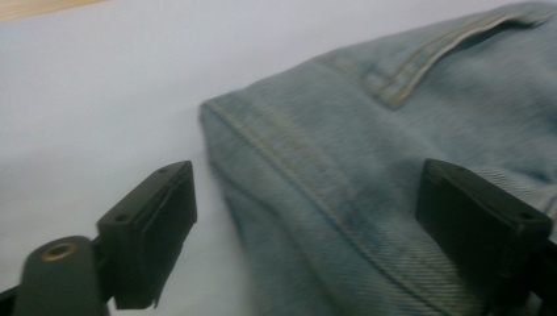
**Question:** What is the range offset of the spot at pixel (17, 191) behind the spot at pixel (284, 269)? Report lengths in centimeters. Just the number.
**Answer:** 4.4

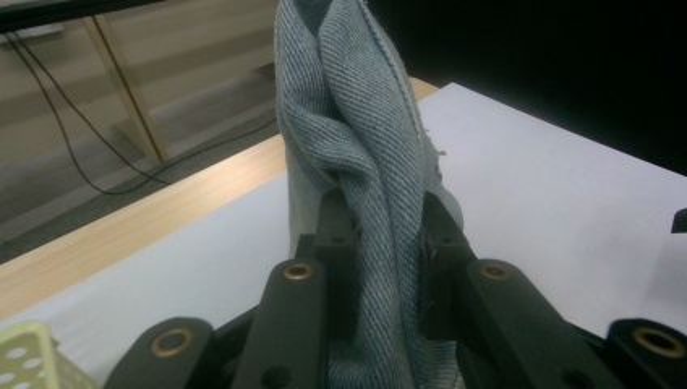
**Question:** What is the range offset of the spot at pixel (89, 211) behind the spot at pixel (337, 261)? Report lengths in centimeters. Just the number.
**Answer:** 118.2

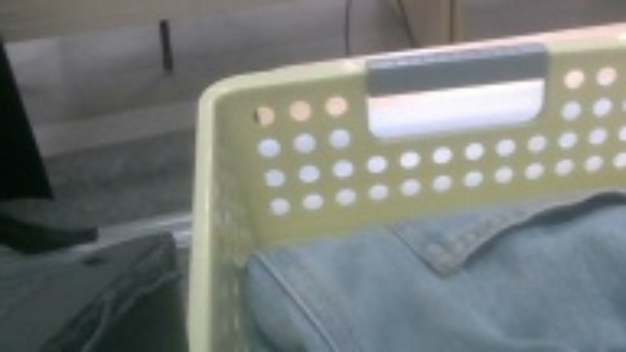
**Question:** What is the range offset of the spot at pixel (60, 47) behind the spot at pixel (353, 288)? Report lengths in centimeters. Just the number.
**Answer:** 163.1

